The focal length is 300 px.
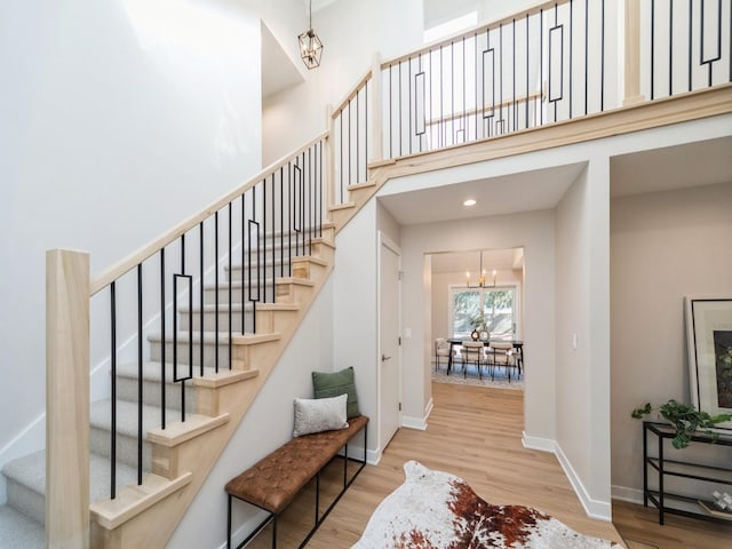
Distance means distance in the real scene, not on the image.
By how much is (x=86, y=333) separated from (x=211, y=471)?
101 centimetres

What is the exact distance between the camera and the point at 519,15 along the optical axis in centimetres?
229

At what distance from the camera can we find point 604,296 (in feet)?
6.91

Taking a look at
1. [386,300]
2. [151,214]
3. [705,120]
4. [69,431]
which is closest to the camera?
[69,431]

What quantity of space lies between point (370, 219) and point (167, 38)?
2.32 m

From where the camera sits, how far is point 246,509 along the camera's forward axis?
1.86m

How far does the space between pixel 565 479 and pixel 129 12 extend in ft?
16.9

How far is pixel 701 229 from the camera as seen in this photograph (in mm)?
2432

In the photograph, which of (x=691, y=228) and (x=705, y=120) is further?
(x=691, y=228)

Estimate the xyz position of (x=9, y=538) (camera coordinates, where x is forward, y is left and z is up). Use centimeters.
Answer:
(132, 157, -116)

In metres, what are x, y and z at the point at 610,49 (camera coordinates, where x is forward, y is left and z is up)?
(3.11, -2.53, 2.33)

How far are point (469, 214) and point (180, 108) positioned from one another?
9.90ft

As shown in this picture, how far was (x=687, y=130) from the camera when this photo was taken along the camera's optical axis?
188cm

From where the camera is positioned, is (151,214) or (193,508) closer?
(193,508)

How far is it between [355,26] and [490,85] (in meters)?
2.40

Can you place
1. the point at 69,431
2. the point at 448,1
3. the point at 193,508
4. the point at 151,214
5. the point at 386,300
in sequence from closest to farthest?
the point at 69,431 < the point at 193,508 < the point at 151,214 < the point at 386,300 < the point at 448,1

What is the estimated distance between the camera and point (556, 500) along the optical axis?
2.28m

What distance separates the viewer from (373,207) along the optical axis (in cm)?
282

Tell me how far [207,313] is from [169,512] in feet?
4.18

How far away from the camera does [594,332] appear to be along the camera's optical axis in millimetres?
2121

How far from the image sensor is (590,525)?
2.03 m

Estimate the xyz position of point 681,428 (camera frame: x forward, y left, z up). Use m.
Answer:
(2.15, -2.26, -1.10)

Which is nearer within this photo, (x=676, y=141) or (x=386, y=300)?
(x=676, y=141)
